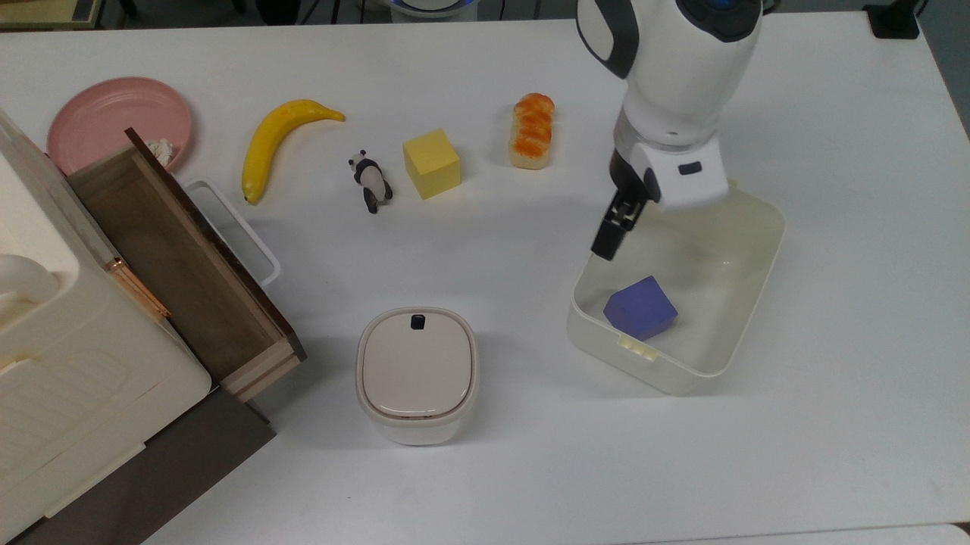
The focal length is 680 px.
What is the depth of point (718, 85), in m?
0.54
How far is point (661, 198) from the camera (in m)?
0.61
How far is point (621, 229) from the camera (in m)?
0.70
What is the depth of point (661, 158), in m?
0.61
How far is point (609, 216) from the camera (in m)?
0.70
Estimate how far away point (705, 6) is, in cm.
49.7
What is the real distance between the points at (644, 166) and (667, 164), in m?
0.02
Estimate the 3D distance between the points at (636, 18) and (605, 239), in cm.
24.2
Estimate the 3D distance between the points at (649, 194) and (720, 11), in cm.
21.9
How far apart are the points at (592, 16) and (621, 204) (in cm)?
20.3
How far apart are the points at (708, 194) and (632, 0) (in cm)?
18.1
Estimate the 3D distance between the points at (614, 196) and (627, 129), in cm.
12.4
